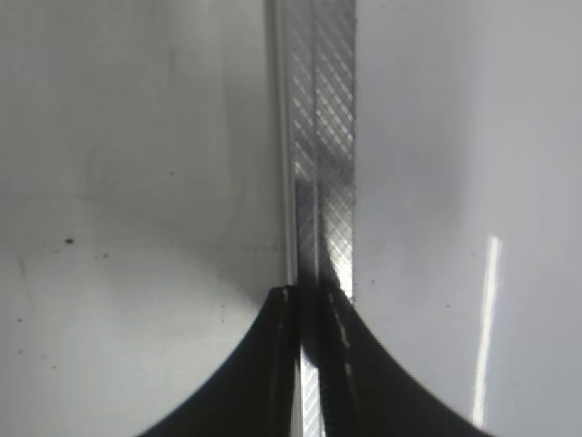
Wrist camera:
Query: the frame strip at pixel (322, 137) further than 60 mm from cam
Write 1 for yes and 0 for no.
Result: 1
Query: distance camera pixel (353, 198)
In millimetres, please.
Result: approximately 114 mm
